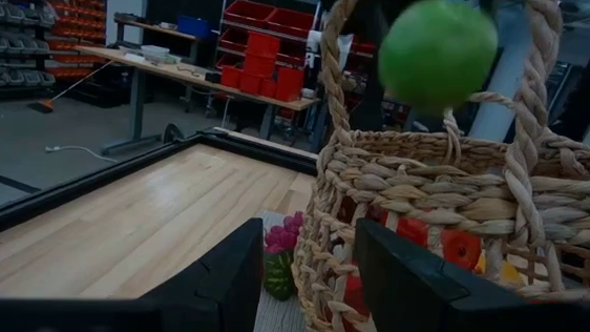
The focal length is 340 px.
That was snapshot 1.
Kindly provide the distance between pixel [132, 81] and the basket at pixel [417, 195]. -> It's about 3.214 metres.
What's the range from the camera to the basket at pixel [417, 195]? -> I'd estimate 0.183 metres.
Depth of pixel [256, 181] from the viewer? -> About 0.663 metres.
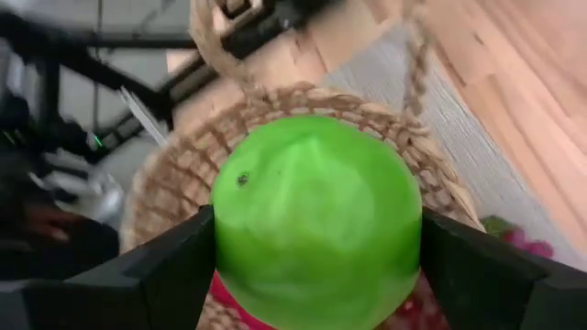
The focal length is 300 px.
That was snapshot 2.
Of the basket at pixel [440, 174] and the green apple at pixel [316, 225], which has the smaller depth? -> The green apple sits closer.
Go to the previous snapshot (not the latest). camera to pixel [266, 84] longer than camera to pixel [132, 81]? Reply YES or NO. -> NO
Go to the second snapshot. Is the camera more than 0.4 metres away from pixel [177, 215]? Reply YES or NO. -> NO
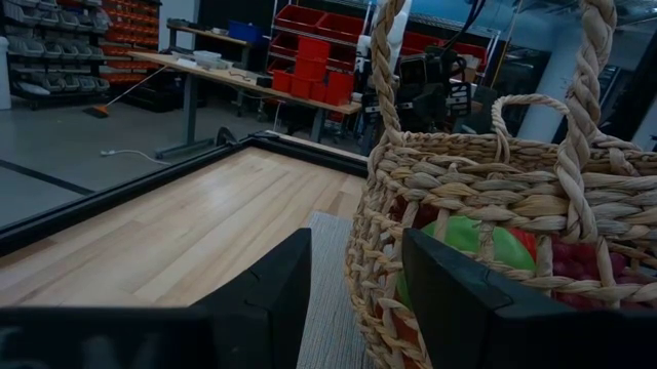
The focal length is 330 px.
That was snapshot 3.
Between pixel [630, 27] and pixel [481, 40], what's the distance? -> My estimate is 1.662 metres.
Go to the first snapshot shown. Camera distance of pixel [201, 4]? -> About 4.338 metres.
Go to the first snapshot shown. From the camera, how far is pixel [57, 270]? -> Maybe 0.323 metres.
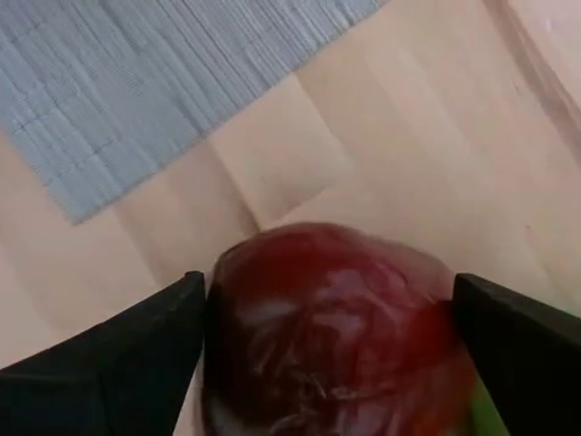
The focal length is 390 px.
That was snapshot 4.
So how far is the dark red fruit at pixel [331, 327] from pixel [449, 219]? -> It comes to 0.095 metres.
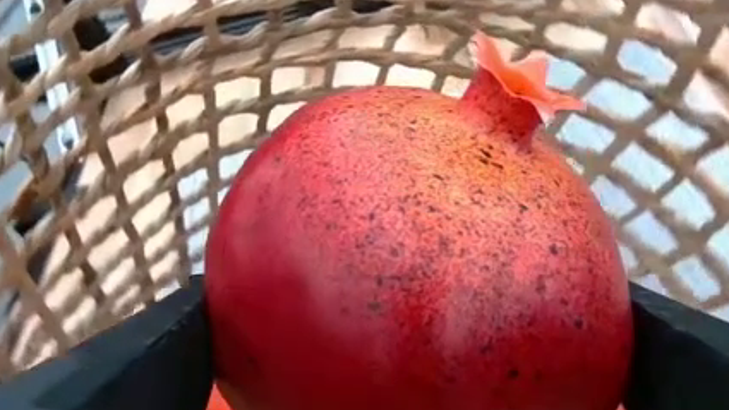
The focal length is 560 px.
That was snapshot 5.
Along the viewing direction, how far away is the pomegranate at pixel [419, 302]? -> It's roughly 0.075 metres from the lens.
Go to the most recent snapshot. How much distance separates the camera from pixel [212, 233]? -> Roughly 0.095 metres.
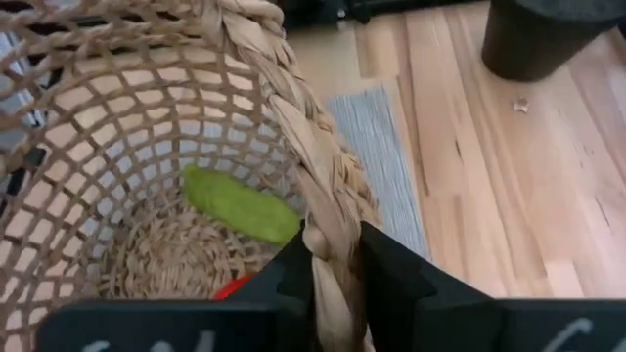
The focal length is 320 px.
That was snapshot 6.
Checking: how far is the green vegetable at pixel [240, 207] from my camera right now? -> It's about 0.266 metres away.
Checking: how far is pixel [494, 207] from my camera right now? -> About 0.300 metres.
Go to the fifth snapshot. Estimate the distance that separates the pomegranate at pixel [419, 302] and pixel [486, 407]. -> They're about 0.018 metres apart.
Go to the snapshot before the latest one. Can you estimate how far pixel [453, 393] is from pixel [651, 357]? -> Close to 0.035 metres.
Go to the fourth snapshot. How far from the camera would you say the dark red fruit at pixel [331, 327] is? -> About 0.088 metres.
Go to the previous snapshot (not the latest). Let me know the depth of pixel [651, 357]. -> Estimated at 0.088 metres.
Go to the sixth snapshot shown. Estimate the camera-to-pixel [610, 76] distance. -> About 0.335 metres.
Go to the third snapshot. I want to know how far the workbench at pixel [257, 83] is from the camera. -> Maybe 2.391 metres.
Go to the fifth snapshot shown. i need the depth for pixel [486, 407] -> About 0.078 metres from the camera.
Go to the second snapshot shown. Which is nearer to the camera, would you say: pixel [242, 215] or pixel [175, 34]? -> The closer one is pixel [242, 215].
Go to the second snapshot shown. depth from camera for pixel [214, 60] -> I'd say 0.166 metres.
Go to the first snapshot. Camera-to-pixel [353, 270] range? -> Estimated at 0.193 metres.
